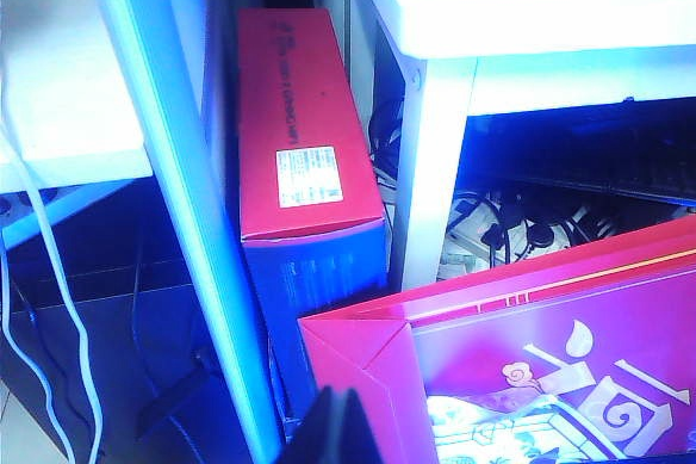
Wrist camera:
To get to the red gift bag located at (571, 358), must the red box located at (303, 125) move right or left in the picture? Answer: right
Starting from the red gift bag located at (571, 358), which way in the image do you go to reach the red box located at (303, 125): up or down? Answer: up
Does forward motion of 410 mm put the gripper's fingertips on the far side of the point level with the red gift bag located at (571, 358)? Answer: yes
